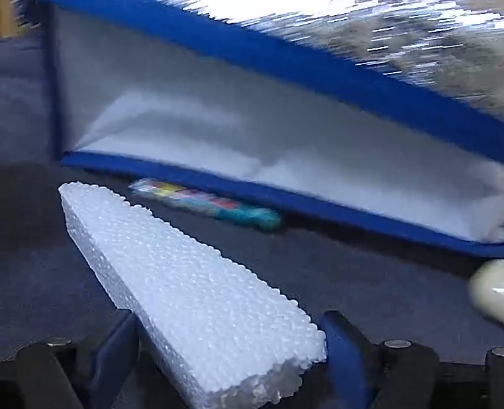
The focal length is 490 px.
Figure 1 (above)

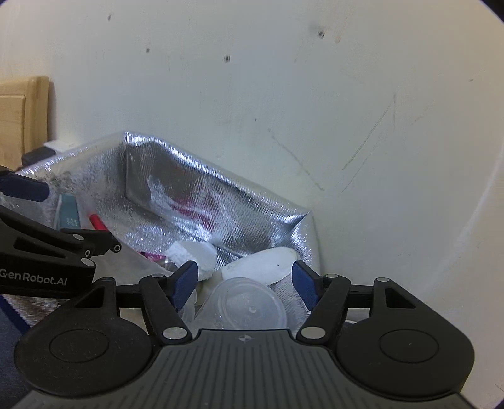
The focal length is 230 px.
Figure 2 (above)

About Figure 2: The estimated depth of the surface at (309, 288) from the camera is 10.3 centimeters.
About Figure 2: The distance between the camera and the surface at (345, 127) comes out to 25.5 centimeters.
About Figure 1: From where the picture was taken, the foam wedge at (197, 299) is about 14.2 centimeters away.
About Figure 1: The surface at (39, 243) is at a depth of 22.1 centimeters.
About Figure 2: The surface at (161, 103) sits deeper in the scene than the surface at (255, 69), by 4.9 centimeters.
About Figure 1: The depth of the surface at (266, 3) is 19.1 centimeters.
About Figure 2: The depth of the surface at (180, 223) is 34.3 centimeters.
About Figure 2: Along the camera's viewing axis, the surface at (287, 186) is 30.9 centimeters out.
